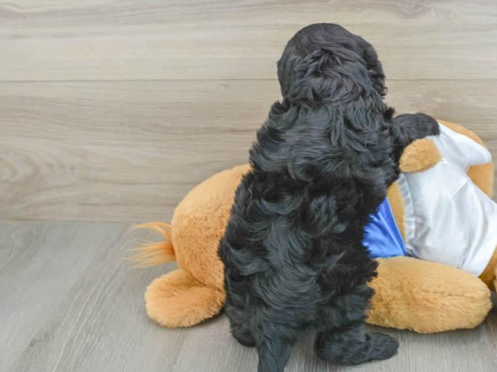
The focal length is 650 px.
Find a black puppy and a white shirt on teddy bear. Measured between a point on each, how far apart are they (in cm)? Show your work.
Black puppy: pixel (314, 205), depth ~ 53.7 cm
White shirt on teddy bear: pixel (451, 208), depth ~ 62.9 cm
Difference in the image plane ~ 13.3 cm
Depth difference = 62.9 - 53.7 = 9.2 cm
Straight-line distance = sqrt(difference in the image plane**2 + depth difference**2) = sqrt(13.3**2 + 9.2**2) = 16.2 cm
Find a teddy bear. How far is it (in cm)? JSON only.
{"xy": [408, 249], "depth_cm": 65.1}
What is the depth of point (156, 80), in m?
0.773
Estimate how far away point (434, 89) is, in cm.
75.2
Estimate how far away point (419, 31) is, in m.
0.730
